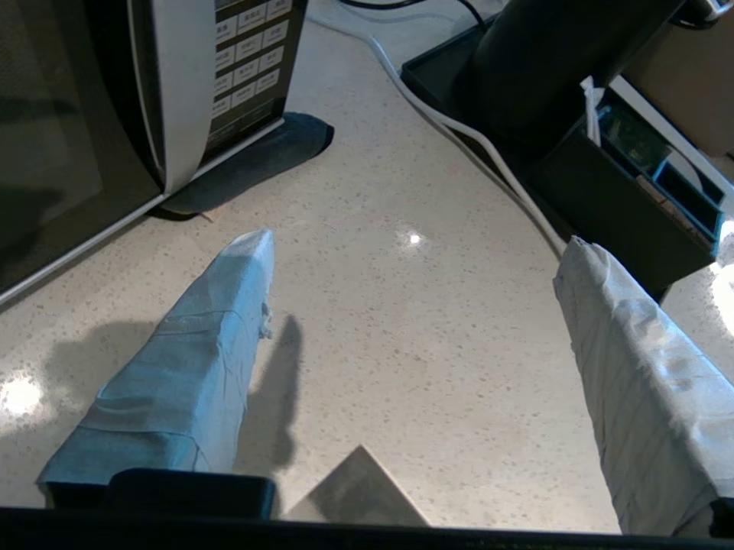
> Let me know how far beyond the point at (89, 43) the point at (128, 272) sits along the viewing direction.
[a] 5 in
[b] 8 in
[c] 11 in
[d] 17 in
[a] 5 in
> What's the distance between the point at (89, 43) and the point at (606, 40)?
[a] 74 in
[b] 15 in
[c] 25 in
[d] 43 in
[b] 15 in
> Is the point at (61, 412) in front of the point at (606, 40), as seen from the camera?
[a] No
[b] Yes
[b] Yes
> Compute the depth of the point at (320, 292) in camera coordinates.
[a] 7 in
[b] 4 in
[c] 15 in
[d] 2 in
[c] 15 in
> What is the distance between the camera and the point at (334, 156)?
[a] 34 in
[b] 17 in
[b] 17 in
